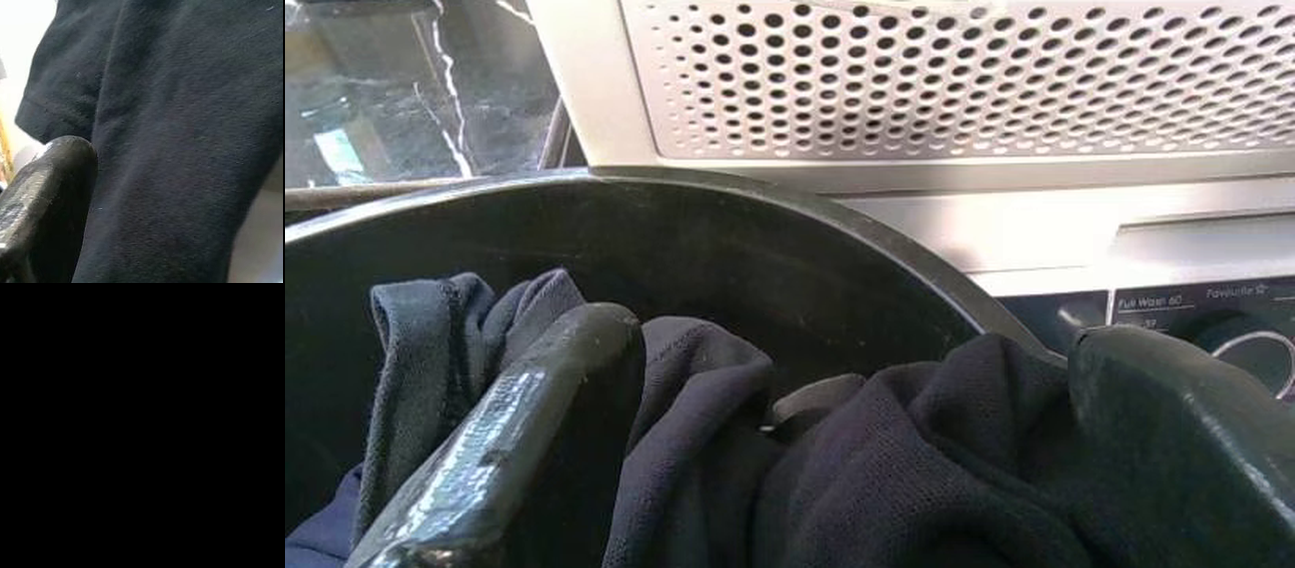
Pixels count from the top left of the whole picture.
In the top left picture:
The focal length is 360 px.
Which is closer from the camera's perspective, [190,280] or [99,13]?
[190,280]

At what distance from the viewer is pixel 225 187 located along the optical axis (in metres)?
0.098

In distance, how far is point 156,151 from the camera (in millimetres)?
116

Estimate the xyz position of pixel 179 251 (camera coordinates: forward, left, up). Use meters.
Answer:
(0.102, -0.011, -0.033)

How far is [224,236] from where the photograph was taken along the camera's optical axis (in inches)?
3.88

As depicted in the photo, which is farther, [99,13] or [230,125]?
[99,13]

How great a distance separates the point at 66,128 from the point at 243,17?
3.44 inches

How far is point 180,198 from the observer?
4.14 inches

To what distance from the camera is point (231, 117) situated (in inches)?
3.99

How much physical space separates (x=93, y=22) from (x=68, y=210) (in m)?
0.114

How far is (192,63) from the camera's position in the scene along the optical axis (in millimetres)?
116

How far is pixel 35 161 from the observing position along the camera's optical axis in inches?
3.09

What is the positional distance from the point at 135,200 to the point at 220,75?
4.8 cm

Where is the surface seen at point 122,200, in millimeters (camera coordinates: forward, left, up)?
(118, 6, -20)

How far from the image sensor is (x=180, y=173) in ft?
0.352

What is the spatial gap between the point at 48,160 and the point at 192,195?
1.79 inches

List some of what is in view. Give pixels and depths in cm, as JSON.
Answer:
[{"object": "cloth", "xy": [192, 85], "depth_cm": 11.4}]
